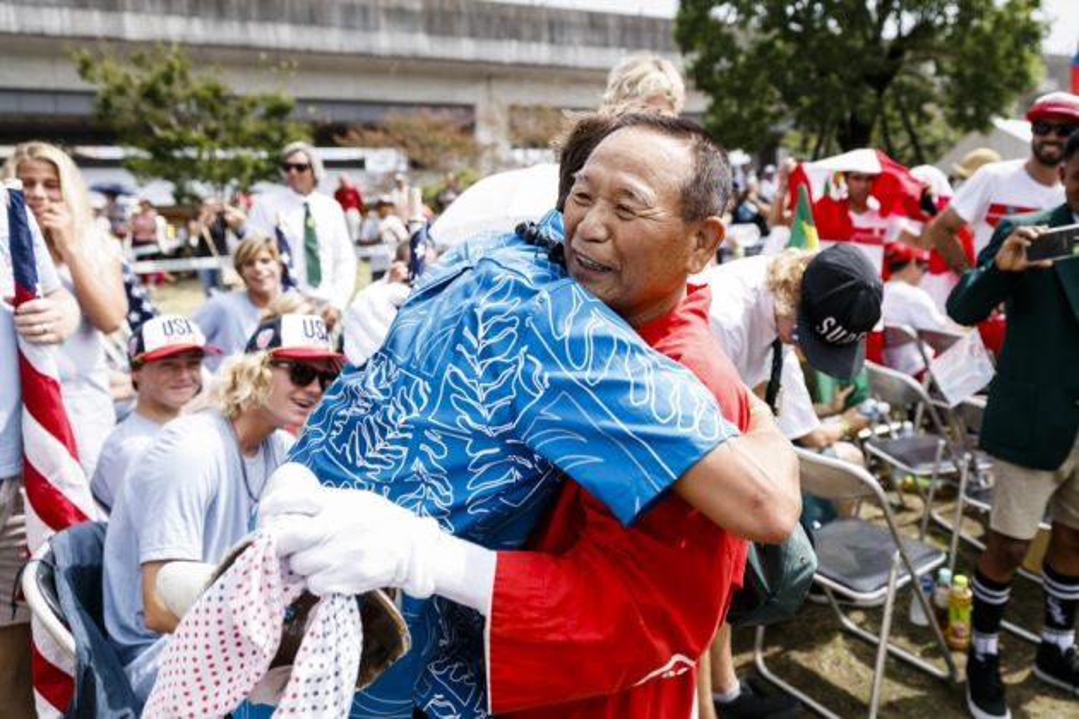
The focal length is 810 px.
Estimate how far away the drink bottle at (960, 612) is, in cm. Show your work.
Edges: (959, 573), (957, 651)
Physical size ≈ 32.2 cm
Size in pixels = √((959 - 957)² + (651 - 573)²) = 78 px
Depth = focal length · physical size / size in pixels = 810 · 32.2 / 78 = 334.4 cm
